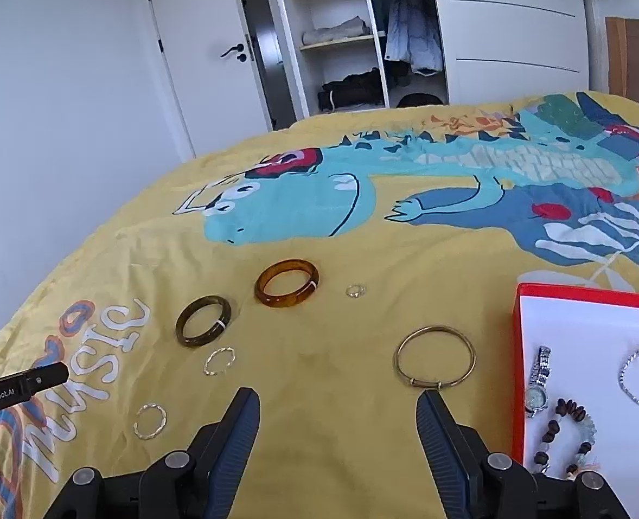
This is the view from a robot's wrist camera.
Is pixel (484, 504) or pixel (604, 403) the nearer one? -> Pixel (484, 504) is the nearer one.
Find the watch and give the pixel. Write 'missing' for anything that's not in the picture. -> (539, 378)
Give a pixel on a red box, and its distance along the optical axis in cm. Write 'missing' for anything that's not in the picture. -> (602, 296), 22.4 cm
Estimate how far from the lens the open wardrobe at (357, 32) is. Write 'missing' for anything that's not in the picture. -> Estimated at 132.5 cm.
